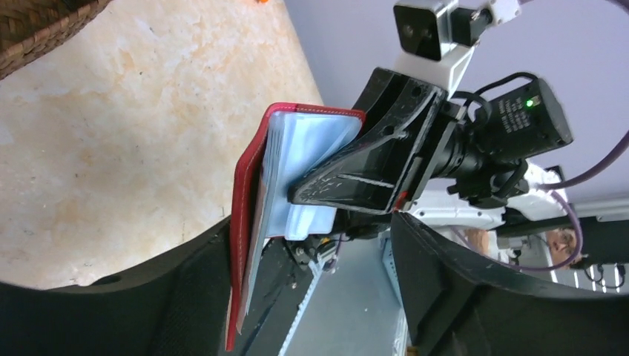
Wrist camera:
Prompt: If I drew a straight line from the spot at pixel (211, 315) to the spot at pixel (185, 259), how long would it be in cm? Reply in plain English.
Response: Around 2.7 centimetres.

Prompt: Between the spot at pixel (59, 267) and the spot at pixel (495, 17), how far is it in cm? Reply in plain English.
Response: About 36.9 centimetres.

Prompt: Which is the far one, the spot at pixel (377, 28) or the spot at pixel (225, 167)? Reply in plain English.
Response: The spot at pixel (377, 28), it's more distant.

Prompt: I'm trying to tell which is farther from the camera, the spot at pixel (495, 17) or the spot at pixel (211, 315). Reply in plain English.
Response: The spot at pixel (495, 17) is the farther one.

